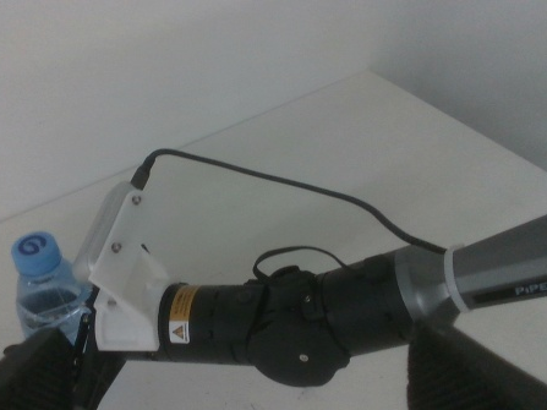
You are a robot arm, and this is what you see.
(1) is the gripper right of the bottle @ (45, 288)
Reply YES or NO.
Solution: YES
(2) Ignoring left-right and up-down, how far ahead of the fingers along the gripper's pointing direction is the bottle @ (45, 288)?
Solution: About 24.1 centimetres along the axis.
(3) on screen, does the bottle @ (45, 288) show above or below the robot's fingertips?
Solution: The bottle @ (45, 288) appears above the robot's fingertips in the image.
